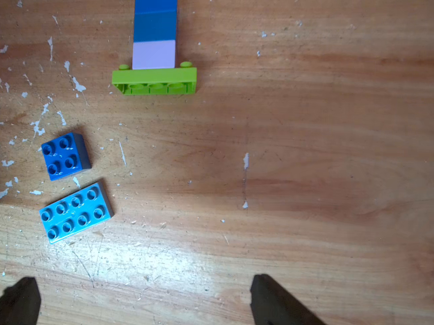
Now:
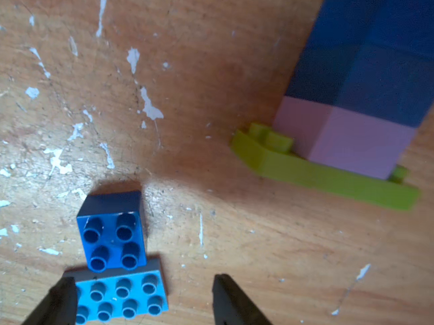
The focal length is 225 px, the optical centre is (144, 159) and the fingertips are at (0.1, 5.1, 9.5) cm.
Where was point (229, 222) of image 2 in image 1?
[137, 143]
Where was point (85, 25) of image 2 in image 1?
[45, 58]
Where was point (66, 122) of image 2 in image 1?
[40, 104]
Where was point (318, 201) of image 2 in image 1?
[187, 113]
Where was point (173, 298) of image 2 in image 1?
[118, 216]
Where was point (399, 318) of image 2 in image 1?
[303, 200]
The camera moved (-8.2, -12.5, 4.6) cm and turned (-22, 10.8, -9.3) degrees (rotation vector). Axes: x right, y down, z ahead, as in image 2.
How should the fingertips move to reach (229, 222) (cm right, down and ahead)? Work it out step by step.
In image 1: (137, 143)
Lens distortion: small
Without the rotation = (137, 143) rotated by (22, -10.8, 9.3) degrees = (101, 43)
Disparity in y = 43 − 222 = -179 px
Pixels from centre = 43 − 159 = -116 px
Depth = (focal length × move down − pixels from centre × move ahead) ÷ disparity = (225 × (-12.5) − (-116) × 4.6) ÷ (-179) = (-2812.5 − (-533.6)) ÷ (-179) = -2278.9 ÷ (-179) = 12.7 cm
Right of the camera ≈ 4.8 cm
Down from the camera ≈ 3.3 cm
Offset = (right, down, depth) − fingertips = (4.8, 3.3, 12.7) − (0.1, 5.1, 9.5) = (4.7, -1.8, 3.2) cm
Is that point where the fingertips would close? no
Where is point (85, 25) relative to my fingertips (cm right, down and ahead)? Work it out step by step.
In image 1: (45, 58)
Lens distortion: small
Without the rotation = (45, 58) rotated by (22, -10.8, 9.3) degrees = (-24, -132)
Disparity in y = -132 − 25 = -157 px
Pixels from centre = -132 − 159 = -291 px
Depth = (focal length × move down − pixels from centre × move ahead) ÷ disparity = (225 × (-12.5) − (-291) × 4.6) ÷ (-157) = (-2812.5 − (-1338.6)) ÷ (-157) = -1473.9 ÷ (-157) = 9.4 cm
Right of the camera ≈ -2.5 cm
Down from the camera ≈ -5.2 cm
Offset = (right, down, depth) − fingertips = (-2.5, -5.2, 9.4) − (0.1, 5.1, 9.5) = (-2.6, -10.3, -0.1) cm
Is that point where the fingertips would close? no
